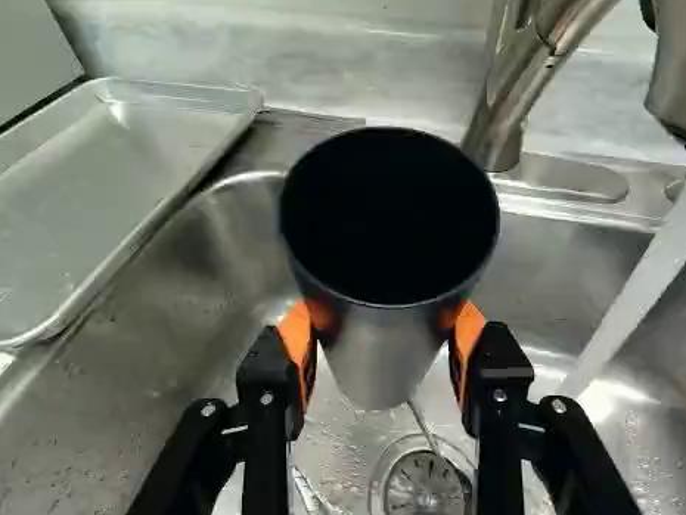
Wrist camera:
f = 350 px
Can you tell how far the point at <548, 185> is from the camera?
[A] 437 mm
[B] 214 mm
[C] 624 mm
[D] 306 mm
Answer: [D]
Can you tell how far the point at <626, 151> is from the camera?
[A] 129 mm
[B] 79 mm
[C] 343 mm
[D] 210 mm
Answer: [C]
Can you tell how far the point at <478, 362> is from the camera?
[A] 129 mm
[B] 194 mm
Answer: [A]
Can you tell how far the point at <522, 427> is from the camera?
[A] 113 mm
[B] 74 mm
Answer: [A]
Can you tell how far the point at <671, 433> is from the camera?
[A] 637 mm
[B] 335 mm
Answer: [B]
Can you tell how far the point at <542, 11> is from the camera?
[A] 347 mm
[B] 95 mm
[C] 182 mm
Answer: [C]
